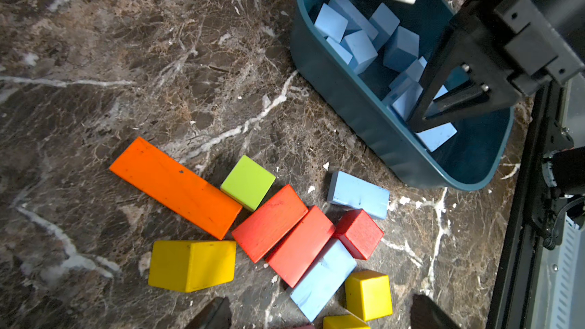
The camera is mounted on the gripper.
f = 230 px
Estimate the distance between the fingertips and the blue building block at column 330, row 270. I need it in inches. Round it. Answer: About 4 inches.
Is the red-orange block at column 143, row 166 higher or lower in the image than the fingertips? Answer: Higher.
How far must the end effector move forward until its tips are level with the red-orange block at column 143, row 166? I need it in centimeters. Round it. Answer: About 9 centimeters.
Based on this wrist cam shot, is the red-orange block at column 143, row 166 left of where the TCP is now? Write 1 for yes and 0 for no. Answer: 1
